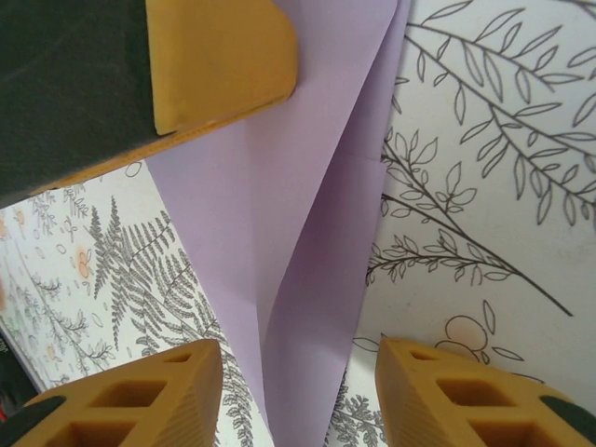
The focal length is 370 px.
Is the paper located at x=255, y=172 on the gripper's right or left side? Left.
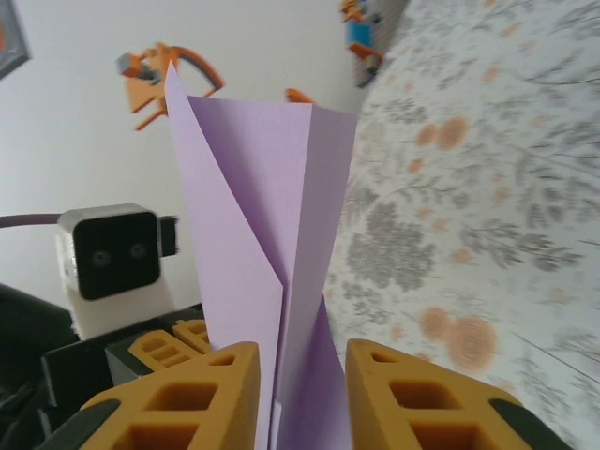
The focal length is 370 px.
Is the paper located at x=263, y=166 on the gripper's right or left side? Left.
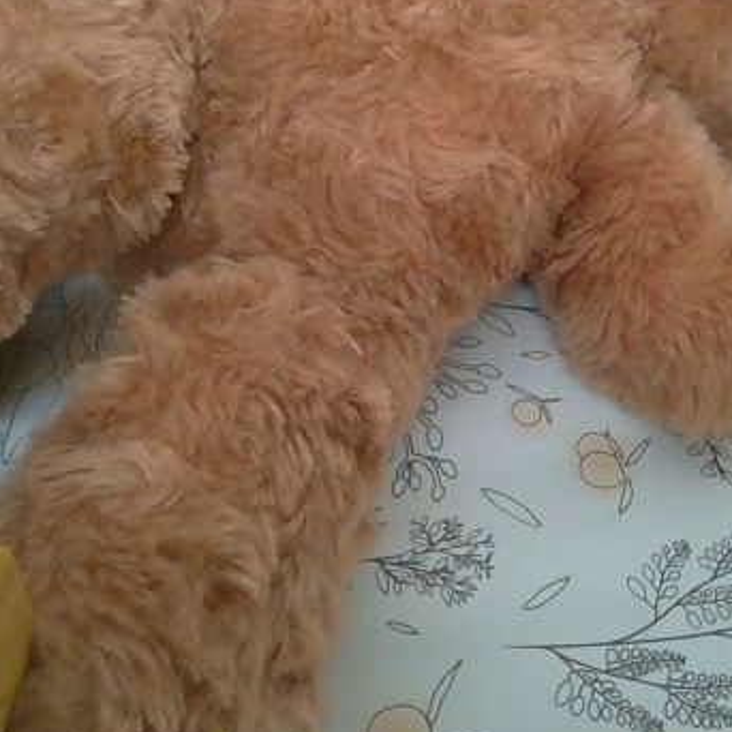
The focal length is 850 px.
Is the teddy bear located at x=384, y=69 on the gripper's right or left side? Left.
